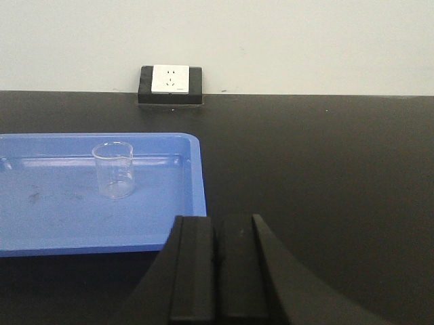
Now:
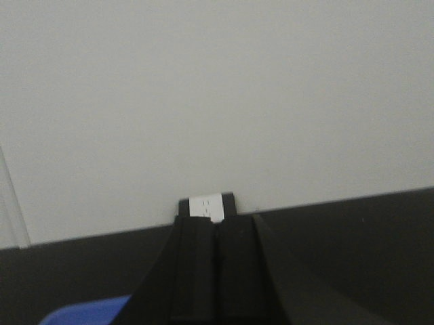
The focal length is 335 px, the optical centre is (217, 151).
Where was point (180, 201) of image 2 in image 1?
[143, 67]
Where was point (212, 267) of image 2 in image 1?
on the gripper
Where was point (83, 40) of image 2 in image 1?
out of view
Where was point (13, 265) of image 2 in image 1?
out of view
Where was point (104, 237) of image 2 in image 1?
[55, 92]
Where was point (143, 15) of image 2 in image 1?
out of view
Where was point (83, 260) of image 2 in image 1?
[28, 107]
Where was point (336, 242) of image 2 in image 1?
[299, 121]
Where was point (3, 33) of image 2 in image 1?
out of view
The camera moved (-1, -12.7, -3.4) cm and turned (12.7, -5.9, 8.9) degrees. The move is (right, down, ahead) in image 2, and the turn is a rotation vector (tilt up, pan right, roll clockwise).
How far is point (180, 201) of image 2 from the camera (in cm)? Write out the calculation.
In image 1: (143, 67)
Lens distortion: small
With the camera's turn undone = (143, 67) rotated by (-12.7, 5.9, -8.9) degrees = (174, 153)
Parallax in y = 153 - 201 = -48 px
Pixels from centre = 153 - 151 = 2 px
Depth = (focal length * move down - pixels from centre * move ahead) / parallax = (335 * (-12.7) - 2 * (-3.4)) / (-48) = (-4254.5 - (-6.8)) / (-48) = -4247.7 / (-48) = 88.5 cm
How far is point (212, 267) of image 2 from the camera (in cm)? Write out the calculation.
In image 1: it moves with the camera, so can't triangulate
Estimated depth: about 8.8 cm
